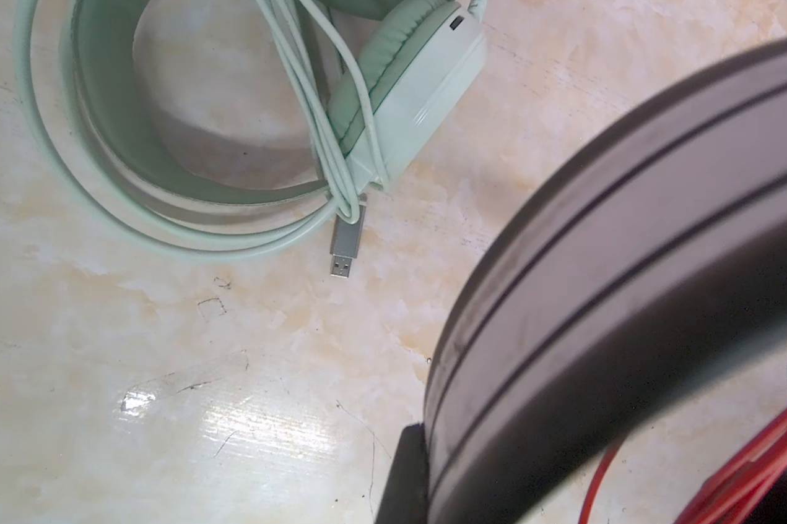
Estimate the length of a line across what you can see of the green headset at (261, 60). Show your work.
Real size ≈ 21.7 cm
Edge pixels: (15, 60), (484, 60)
Size in pixels = 484 − 15 = 469 px
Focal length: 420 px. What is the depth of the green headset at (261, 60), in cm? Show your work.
Distance = focal length × real size ÷ size in pixels = 420 × 21.7 ÷ 469 = 19.4 cm
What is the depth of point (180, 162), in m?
0.24
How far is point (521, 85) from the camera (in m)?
0.31
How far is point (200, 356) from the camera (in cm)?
24.8
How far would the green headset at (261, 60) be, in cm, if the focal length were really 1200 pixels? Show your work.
Distance = focal length × real size ÷ size in pixels = 1200 × 21.7 ÷ 469 = 55.5 cm
